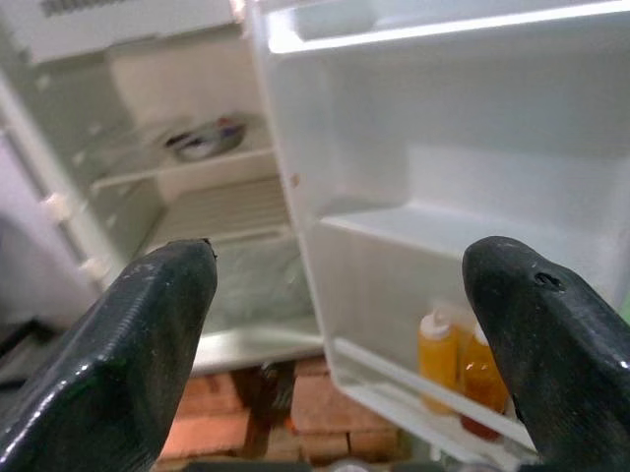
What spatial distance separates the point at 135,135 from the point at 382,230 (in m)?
0.657

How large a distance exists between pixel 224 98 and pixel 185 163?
0.862 feet

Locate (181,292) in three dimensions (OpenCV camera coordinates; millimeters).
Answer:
(-27, 11, 78)

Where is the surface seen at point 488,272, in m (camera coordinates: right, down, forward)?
(0.039, 0.008, 0.090)

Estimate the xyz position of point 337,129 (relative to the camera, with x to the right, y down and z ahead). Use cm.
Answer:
(2.2, -13.7, 50.1)

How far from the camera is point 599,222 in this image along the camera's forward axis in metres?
0.353

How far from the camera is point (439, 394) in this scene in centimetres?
54.5

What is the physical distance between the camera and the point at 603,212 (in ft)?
1.131

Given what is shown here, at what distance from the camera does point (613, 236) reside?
0.336 metres

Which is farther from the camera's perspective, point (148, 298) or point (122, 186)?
point (122, 186)

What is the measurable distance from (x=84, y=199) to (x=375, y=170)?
538 millimetres

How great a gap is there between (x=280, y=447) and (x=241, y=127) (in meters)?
0.715

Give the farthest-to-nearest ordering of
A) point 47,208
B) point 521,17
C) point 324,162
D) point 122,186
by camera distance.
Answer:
point 122,186 > point 47,208 > point 324,162 > point 521,17

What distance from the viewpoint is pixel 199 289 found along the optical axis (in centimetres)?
8.9

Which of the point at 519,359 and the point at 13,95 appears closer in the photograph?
the point at 519,359

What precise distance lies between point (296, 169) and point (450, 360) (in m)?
0.334

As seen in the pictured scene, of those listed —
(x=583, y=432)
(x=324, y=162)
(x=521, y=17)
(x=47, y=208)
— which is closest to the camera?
(x=583, y=432)

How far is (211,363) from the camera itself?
866 mm

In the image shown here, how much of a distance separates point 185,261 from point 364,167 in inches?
17.45

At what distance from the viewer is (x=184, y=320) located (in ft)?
0.264

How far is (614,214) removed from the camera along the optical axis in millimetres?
334

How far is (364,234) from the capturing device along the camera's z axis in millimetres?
481

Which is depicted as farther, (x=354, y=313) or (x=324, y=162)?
(x=354, y=313)
